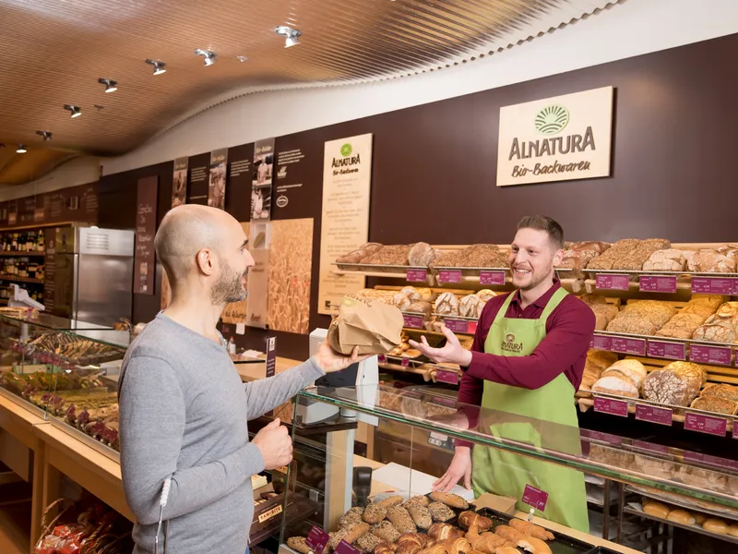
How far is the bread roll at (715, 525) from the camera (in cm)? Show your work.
Endpoints: (702, 523), (728, 528)
Physical size ~ 4.7 cm
Apparent size = sqrt((728 - 702)**2 + (528 - 523)**2) = 26 px
Focal length ~ 630 px
Depth = focal length * physical size / apparent size = 630 * 4.7 / 26 = 113.9 cm
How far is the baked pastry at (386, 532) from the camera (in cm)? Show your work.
Endpoints: (375, 524), (396, 539)
Physical size ~ 6.6 cm
Apparent size = sqrt((396 - 375)**2 + (539 - 524)**2) = 26 px
Depth = focal length * physical size / apparent size = 630 * 6.6 / 26 = 159.9 cm
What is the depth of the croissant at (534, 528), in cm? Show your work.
Endpoints: (509, 521), (554, 537)
Physical size ~ 11.1 cm
Apparent size = sqrt((554 - 509)**2 + (537 - 521)**2) = 48 px
Depth = focal length * physical size / apparent size = 630 * 11.1 / 48 = 145.7 cm
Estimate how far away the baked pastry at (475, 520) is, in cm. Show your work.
Endpoints: (458, 518), (492, 523)
Physical size ~ 8.5 cm
Apparent size = sqrt((492 - 458)**2 + (523 - 518)**2) = 34 px
Depth = focal length * physical size / apparent size = 630 * 8.5 / 34 = 157.5 cm
